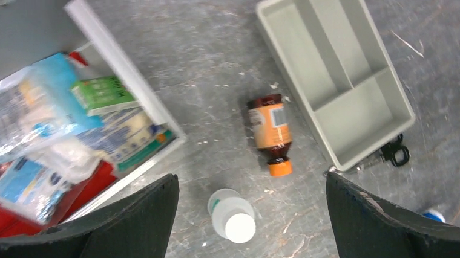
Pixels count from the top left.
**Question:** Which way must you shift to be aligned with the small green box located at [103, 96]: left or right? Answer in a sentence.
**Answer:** The small green box located at [103, 96] lies to the gripper's left.

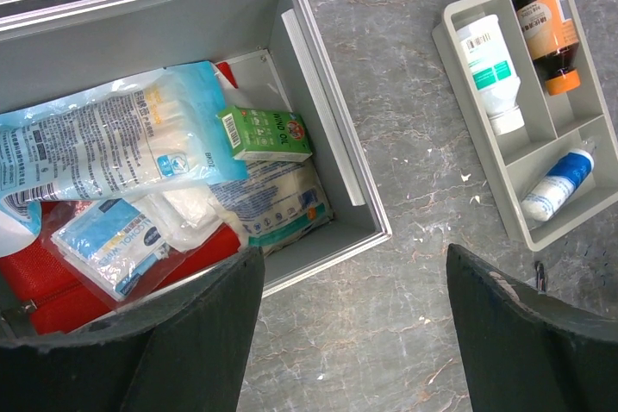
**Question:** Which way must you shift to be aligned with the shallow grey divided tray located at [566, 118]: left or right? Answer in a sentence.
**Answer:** The shallow grey divided tray located at [566, 118] lies to the gripper's right.

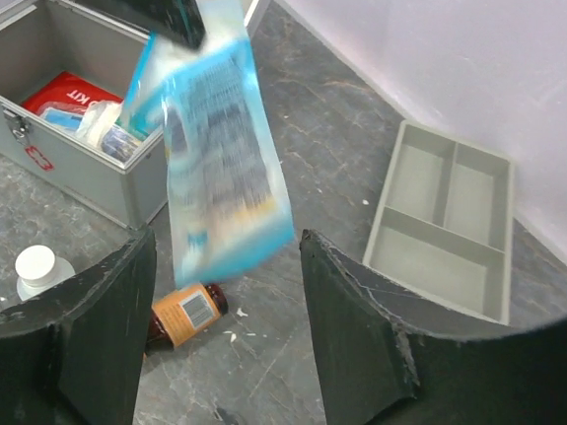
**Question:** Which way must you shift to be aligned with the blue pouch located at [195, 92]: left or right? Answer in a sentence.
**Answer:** The blue pouch located at [195, 92] lies to the gripper's left.

